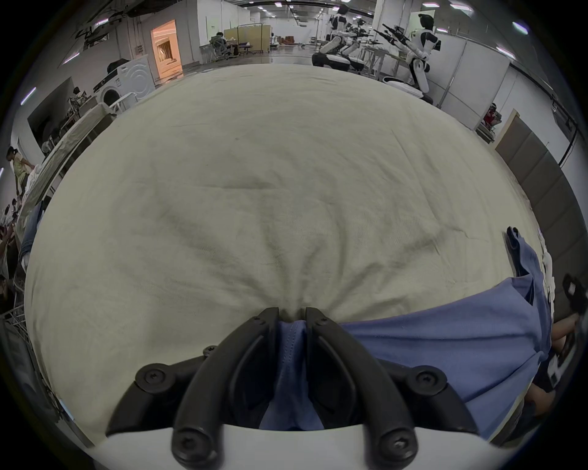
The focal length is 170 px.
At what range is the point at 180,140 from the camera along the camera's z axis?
172 mm

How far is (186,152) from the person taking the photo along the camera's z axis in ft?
0.518

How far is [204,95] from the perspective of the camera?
26.3 centimetres

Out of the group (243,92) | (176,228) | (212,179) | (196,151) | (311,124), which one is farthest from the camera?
(243,92)

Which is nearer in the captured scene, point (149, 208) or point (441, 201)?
point (149, 208)

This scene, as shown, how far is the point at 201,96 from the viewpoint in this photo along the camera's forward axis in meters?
0.262

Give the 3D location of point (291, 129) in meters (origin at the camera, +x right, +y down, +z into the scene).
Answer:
(-0.003, -0.127, 0.182)

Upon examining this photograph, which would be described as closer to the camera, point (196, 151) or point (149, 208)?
point (149, 208)

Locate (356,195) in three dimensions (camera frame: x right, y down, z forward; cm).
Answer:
(5.2, -3.4, 13.8)

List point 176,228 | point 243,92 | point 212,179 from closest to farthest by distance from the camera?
point 176,228
point 212,179
point 243,92

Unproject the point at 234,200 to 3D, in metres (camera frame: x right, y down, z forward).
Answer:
(-0.046, -0.027, 0.127)

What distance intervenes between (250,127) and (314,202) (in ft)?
0.448

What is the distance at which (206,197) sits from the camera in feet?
0.421

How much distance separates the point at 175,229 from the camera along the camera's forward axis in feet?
0.373

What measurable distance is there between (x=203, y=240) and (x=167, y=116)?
1.030ft

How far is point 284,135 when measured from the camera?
0.174 meters

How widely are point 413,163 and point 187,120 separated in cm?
33.2

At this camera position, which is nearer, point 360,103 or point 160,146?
point 160,146

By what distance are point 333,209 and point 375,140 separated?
0.143 m

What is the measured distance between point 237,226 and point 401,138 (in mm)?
263

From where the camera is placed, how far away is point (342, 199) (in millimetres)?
134

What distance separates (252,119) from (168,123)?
0.162 meters

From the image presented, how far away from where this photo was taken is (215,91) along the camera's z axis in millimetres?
272
